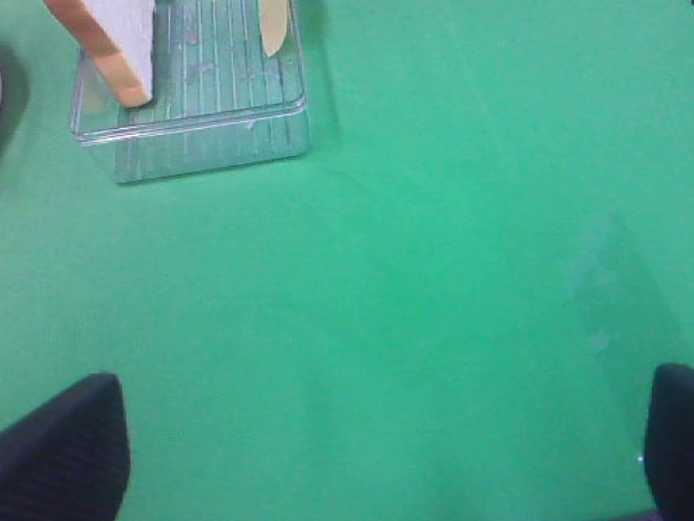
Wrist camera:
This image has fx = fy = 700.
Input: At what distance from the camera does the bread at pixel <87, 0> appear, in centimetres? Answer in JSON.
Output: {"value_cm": 40.0}
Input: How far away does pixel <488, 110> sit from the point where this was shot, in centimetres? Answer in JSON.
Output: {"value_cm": 43.9}
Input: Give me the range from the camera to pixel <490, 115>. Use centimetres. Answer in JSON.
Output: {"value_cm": 43.7}
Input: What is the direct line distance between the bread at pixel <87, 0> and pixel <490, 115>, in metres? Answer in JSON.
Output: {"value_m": 0.245}
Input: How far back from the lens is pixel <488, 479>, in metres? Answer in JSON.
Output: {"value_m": 0.316}
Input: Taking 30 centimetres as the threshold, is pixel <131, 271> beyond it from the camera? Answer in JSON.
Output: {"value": true}
